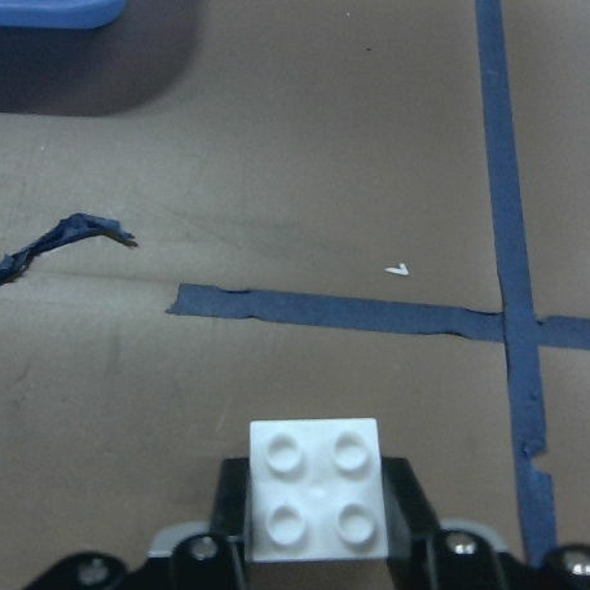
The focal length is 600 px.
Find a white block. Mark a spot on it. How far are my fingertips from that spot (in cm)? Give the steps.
Where the fingertips would meet: pixel (316, 500), depth ≈ 16.0 cm
White block: pixel (317, 509), depth ≈ 14.4 cm
Forward = object depth - fingertip depth = 14.4 - 16.0 = -1.6 cm
Right of the fingertips ≈ -0.1 cm
Down from the fingertips ≈ -0.4 cm
Total distance = √(forward² + right² + down²) = √((-1.6)² + (-0.1)² + (-0.4)²) = 1.7 cm
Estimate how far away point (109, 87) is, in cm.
21.6
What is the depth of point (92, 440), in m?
0.166
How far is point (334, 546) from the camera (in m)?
0.140
